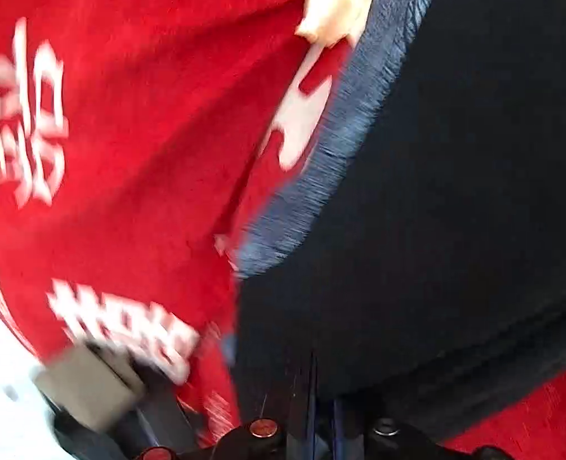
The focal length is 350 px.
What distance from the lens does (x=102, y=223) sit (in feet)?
1.35

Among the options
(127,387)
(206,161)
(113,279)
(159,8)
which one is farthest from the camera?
(127,387)

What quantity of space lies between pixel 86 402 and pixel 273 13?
2.947 ft

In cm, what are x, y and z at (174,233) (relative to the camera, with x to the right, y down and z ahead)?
(-14.6, 0.2, 45.0)

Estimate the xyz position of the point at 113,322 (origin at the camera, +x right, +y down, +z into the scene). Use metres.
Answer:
(-0.355, 0.179, 0.630)

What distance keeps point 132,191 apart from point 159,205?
0.152 feet

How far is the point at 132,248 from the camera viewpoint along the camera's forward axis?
464mm

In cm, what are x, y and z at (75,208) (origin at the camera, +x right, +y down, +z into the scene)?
(-25.5, -3.3, 36.7)

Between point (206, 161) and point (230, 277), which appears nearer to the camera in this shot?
point (206, 161)

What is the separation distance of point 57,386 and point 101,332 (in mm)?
293

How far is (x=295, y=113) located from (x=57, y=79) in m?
0.24

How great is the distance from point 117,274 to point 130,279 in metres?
0.03

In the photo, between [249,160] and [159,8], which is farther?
[249,160]

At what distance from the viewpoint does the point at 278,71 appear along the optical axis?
290 millimetres

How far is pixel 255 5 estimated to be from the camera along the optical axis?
0.23m

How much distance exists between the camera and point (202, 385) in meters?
0.69

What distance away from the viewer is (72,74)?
0.25 metres

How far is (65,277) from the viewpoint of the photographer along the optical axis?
509mm

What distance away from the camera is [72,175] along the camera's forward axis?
0.34 meters

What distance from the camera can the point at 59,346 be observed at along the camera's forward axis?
0.73 metres

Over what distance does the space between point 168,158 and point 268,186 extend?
0.11 m

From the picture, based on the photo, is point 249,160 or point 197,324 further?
point 197,324

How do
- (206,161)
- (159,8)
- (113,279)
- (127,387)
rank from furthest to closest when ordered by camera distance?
(127,387), (113,279), (206,161), (159,8)
